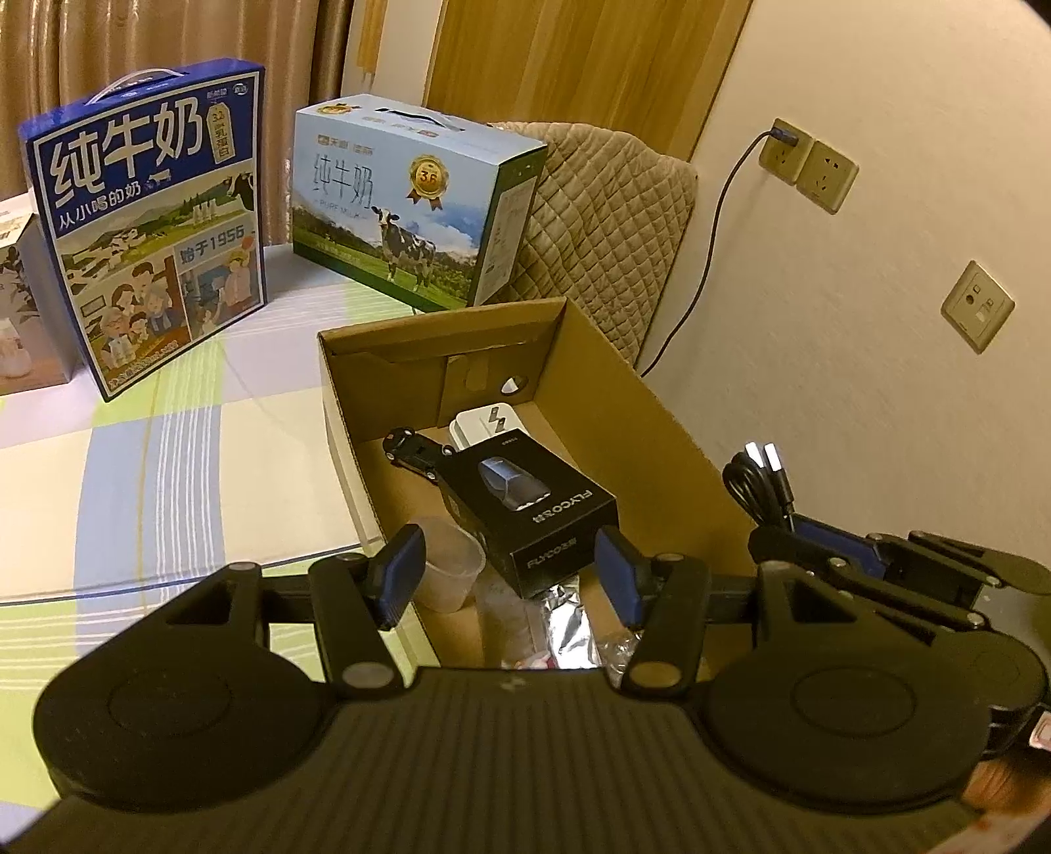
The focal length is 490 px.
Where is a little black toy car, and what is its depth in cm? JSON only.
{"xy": [418, 450], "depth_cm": 40.2}
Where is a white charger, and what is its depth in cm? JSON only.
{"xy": [482, 425], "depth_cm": 42.1}
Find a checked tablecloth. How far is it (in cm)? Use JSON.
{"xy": [163, 448], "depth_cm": 35.8}
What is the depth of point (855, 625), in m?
0.061
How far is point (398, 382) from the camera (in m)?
0.379
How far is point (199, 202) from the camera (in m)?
0.348
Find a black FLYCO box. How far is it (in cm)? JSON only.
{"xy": [533, 512], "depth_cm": 30.6}
